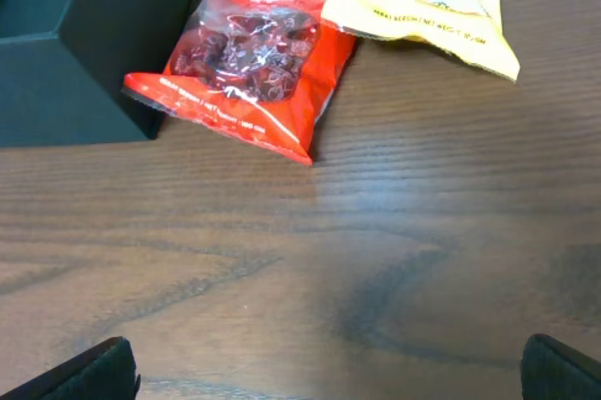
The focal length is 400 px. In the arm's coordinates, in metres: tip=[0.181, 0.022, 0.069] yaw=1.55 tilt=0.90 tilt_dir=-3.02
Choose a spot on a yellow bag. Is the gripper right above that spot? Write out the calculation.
Yellow bag: pixel (455, 24)
Where the gripper would land: (355, 389)
Offset right in the picture ≈ 0.061 m
Offset up in the picture ≈ 0.175 m
Picture right, in the arm's axes = (cos(yaw), sin(yaw)) = (cos(1.55), sin(1.55)) = (0.021, 1.000)
Picture up, in the arm's axes = (-sin(yaw), cos(yaw)) = (-1.000, 0.021)
Move = offset right · picture right + offset up · picture up = 0.061 · (0.021, 1.000) + 0.175 · (-1.000, 0.021) = (-0.174, 0.065) m
New position = tip + move = (0.181, 0.022) + (-0.174, 0.065) = (0.007, 0.087) m
Length of the move = √((-0.174)² + 0.065²) = 0.186 m
Lined up (within 0.02 m)? 0.186 ≥ 0.02, so no
